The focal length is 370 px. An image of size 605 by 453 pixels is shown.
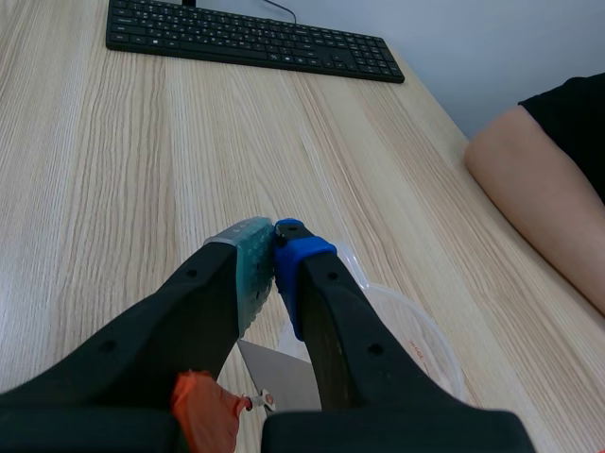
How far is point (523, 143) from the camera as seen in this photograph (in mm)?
397

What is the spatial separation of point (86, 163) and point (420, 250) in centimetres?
31.1

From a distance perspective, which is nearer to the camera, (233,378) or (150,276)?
(233,378)

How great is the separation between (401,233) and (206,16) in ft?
1.323

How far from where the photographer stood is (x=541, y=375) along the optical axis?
298mm

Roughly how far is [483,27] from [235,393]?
652mm

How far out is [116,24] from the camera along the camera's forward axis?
44.4 centimetres

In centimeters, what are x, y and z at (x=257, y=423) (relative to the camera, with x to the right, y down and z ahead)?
(-2.9, 11.3, 20.8)

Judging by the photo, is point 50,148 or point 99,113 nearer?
point 50,148

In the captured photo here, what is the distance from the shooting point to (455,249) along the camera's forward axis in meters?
0.368

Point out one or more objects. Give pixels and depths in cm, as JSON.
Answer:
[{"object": "keyboard", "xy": [247, 40], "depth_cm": 50.2}]

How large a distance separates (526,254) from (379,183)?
173 millimetres

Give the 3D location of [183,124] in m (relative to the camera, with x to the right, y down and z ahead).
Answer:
(-0.129, -0.104, 0.382)

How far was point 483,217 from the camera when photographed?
413 millimetres

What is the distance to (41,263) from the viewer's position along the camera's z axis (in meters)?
0.251

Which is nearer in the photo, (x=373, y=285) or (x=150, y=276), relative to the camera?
(x=150, y=276)

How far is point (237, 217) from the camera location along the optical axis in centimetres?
32.2

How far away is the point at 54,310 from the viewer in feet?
0.770
